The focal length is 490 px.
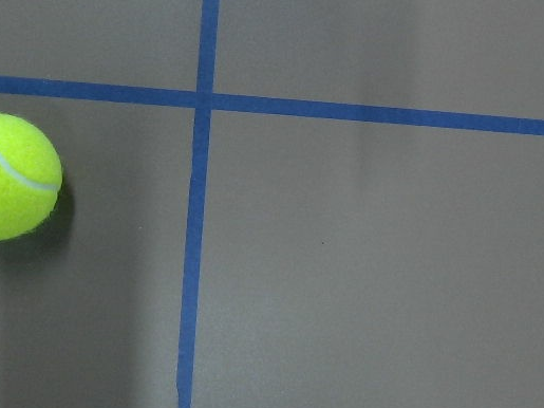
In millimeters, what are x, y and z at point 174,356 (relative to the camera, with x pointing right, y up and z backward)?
(-62, -98, -314)

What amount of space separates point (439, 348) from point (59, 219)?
0.26 m

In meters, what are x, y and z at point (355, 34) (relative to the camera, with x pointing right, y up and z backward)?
(0.052, 0.107, -0.305)

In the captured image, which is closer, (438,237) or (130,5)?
(130,5)

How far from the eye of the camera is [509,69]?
316 mm

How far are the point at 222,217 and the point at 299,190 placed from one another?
2.04 inches

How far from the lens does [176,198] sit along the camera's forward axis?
0.30 m

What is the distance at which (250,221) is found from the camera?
31.0cm

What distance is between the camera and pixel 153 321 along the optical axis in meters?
0.31

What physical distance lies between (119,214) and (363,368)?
0.615 ft

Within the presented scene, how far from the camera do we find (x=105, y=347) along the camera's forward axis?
309mm

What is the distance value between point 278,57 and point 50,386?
0.25 metres

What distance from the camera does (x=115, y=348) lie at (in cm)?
31.0

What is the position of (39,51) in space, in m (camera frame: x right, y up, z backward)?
(-0.140, 0.092, -0.289)

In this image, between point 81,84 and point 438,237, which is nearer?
point 81,84

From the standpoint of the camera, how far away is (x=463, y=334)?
330 mm

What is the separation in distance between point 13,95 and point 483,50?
295mm

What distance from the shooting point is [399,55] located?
309mm

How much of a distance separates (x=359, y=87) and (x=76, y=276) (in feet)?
0.70

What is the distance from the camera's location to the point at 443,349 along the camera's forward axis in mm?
329
